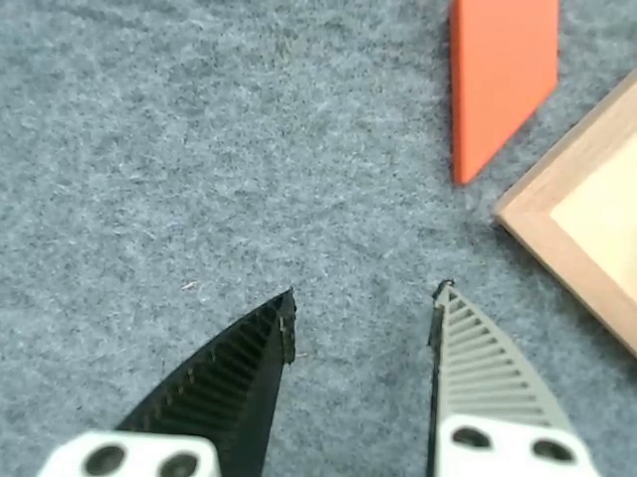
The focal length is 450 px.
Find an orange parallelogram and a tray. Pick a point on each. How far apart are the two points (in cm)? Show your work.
Orange parallelogram: at (499, 69), depth: about 11.5 cm
Tray: at (557, 248), depth: about 12.4 cm
Gap in the image plane: about 5.0 cm
Depth gap = 12.4 - 11.5 = 0.9 cm
Straight-line distance = sqrt(gap in the image plane^2 + depth gap^2) = sqrt(5.0^2 + 0.9^2) = 5.1 cm
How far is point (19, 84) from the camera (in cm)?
13.1
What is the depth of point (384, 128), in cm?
12.9
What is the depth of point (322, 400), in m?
0.145
